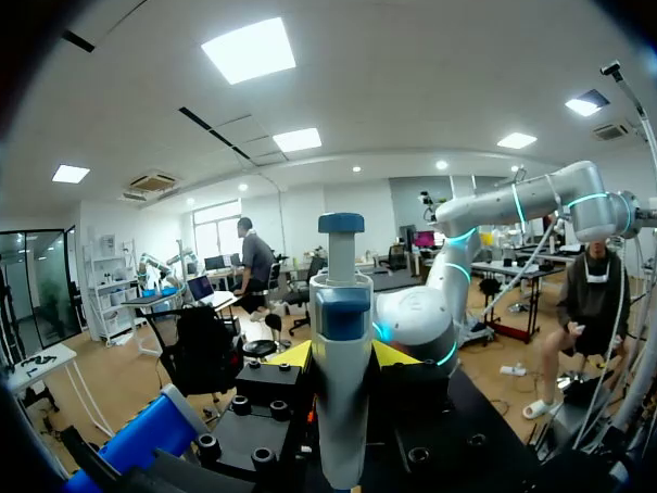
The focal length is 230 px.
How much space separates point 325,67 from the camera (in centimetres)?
155.8

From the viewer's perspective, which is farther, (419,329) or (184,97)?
(184,97)

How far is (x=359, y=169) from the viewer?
4511 millimetres

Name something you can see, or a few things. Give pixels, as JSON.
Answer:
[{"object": "pipette", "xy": [340, 364]}]

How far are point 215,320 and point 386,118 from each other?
2.86m

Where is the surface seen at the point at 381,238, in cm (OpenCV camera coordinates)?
(124.2, -19.4, 529.8)

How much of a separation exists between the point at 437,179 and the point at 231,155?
4.78m

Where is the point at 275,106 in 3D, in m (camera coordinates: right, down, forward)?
(-0.580, -1.489, 2.089)

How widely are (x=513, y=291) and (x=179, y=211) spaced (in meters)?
7.60

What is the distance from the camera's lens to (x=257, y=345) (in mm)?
1875

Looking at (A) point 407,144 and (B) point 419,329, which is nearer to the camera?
(B) point 419,329

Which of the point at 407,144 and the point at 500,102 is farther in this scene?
the point at 407,144

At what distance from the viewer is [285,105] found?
210.5cm

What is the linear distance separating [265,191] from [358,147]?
255.7cm

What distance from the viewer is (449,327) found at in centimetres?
26.6

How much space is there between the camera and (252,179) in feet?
13.62

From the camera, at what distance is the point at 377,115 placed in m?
2.50

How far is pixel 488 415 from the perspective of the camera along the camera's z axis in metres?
0.32
